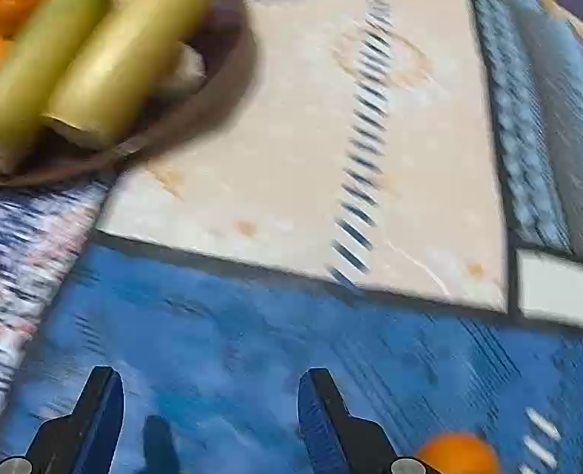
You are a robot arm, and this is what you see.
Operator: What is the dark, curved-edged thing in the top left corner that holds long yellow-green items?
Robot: It is a dark reddish-brown bowl or plate.
Operator: Could you work out the distance between the small orange located at column 459, row 460 and point column 550, row 395?
Robot: Approximately 5.8 centimeters.
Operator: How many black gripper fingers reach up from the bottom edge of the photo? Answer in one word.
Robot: Two
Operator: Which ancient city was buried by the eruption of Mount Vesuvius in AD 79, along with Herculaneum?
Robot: The Roman city of Pompeii was buried by the eruption.
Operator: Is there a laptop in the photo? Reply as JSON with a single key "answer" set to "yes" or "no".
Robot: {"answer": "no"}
